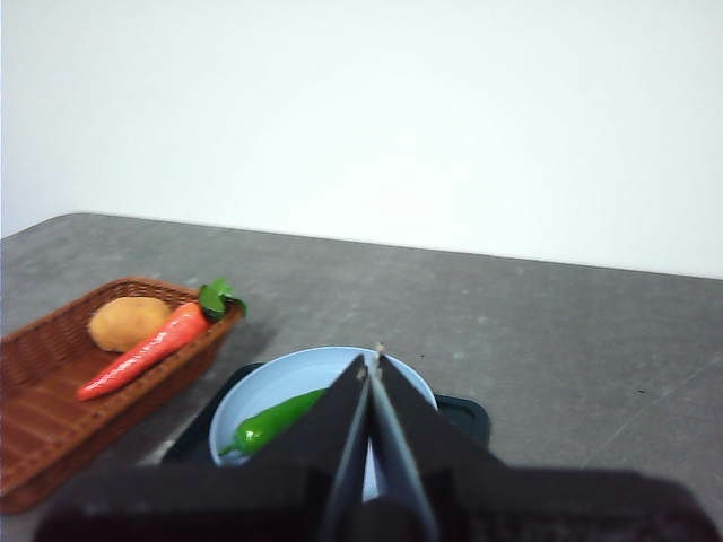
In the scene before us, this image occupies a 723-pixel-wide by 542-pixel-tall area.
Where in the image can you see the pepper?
[277, 421]

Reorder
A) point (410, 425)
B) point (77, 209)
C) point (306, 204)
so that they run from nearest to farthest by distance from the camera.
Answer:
point (410, 425) < point (306, 204) < point (77, 209)

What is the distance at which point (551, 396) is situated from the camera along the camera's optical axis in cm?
50.5

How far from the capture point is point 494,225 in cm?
76.3

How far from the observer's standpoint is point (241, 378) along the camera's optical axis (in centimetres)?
53.6

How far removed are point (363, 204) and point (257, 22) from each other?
11.95 inches

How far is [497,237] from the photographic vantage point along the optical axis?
0.770 metres

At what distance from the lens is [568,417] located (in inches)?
18.92

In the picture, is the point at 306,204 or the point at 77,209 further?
the point at 77,209

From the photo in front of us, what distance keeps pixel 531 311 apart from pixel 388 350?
198 millimetres

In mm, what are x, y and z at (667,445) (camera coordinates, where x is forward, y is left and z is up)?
(445, -258, -153)

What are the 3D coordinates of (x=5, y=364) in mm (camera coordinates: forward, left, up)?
(509, 365, -95)

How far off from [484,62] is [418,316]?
340 mm

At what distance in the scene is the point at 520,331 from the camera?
0.605 m

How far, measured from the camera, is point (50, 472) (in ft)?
1.285

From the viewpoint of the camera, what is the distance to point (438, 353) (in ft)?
1.879

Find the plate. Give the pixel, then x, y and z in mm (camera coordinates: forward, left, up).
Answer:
[284,385], at (506, 86, -116)

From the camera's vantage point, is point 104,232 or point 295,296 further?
point 104,232

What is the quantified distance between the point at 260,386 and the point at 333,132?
1.403ft
